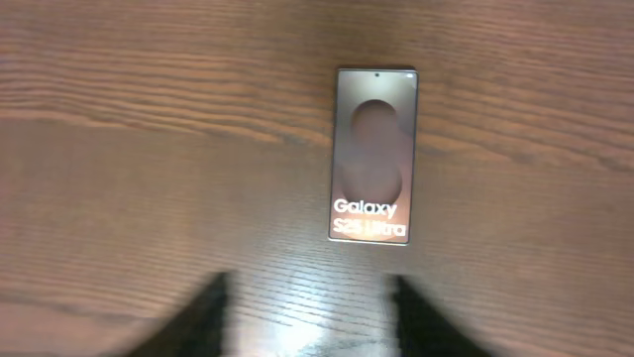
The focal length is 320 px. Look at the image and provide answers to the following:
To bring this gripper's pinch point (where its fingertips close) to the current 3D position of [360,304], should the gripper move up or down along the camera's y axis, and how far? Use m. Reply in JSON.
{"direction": "down", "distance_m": 0.090}

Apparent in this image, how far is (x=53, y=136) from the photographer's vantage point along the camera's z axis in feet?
1.11

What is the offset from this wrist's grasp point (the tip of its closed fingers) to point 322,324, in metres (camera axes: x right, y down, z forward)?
(0.004, 0.111, 0.223)

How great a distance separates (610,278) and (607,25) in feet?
0.78

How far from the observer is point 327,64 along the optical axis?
12.53 inches

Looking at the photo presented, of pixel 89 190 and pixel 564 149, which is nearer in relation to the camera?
pixel 564 149

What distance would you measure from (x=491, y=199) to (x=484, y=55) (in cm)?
14.0

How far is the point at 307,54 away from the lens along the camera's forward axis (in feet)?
1.05

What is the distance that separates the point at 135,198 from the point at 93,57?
0.16 meters

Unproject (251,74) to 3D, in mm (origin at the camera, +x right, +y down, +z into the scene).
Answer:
(-69, -105, 323)

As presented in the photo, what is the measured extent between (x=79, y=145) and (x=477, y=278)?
42.6 cm

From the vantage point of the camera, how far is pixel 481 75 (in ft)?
1.01

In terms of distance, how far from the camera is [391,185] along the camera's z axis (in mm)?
303

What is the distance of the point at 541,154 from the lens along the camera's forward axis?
0.30 meters

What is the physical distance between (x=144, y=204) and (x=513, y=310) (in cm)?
38.1

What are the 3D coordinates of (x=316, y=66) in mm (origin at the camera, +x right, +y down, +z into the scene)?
(-3, -111, 319)

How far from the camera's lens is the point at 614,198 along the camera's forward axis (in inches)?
11.81

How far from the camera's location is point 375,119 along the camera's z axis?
306mm

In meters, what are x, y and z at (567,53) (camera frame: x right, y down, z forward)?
(0.236, -0.120, 0.302)

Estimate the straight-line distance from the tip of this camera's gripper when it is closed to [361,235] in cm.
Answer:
21.6

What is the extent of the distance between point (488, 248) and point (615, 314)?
130 mm

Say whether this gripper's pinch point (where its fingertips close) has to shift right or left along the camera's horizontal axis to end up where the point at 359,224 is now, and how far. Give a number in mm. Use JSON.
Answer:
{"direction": "right", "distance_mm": 39}

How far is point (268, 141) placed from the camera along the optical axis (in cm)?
32.2

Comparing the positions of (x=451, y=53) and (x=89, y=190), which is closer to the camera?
(x=451, y=53)
